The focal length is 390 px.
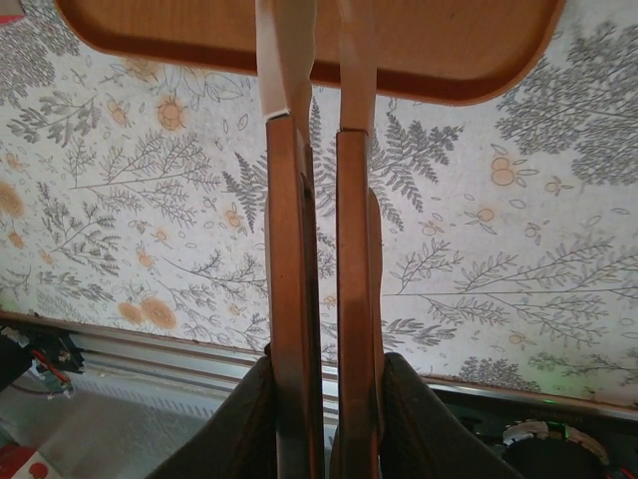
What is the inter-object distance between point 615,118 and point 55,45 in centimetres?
33.2

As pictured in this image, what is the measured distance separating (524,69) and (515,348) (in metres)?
0.18

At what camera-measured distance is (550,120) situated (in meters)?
0.18

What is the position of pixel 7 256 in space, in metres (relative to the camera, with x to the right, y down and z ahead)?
(-0.346, 0.015, 0.424)

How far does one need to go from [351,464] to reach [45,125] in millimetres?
341

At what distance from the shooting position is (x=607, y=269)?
21.4 centimetres

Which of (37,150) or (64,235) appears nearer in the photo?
(37,150)

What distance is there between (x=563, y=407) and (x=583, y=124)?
202 millimetres

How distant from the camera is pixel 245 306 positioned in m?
0.33

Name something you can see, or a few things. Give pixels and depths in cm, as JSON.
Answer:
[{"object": "slice", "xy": [294, 300], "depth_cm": 8.3}]

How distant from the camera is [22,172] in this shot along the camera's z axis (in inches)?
13.33

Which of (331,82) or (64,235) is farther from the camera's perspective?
(64,235)

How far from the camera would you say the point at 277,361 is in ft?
0.27

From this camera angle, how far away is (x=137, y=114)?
0.868ft

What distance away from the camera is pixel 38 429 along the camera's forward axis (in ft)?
2.28

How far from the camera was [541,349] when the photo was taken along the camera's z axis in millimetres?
256

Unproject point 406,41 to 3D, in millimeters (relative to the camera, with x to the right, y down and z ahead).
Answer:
(41, -96, 184)

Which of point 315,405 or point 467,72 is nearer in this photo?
point 315,405
